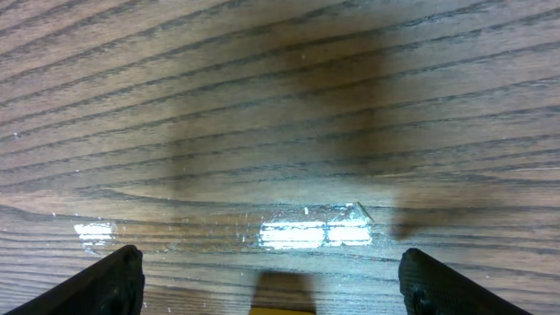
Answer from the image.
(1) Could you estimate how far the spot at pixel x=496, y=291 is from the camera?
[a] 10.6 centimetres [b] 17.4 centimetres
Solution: a
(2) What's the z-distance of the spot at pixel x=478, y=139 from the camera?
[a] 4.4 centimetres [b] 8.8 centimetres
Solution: b
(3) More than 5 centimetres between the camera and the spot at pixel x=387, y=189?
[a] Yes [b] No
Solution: a
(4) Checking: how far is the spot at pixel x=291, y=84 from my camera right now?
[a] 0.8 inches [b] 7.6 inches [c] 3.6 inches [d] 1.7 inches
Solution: c
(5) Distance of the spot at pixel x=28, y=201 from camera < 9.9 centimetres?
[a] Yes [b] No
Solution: b
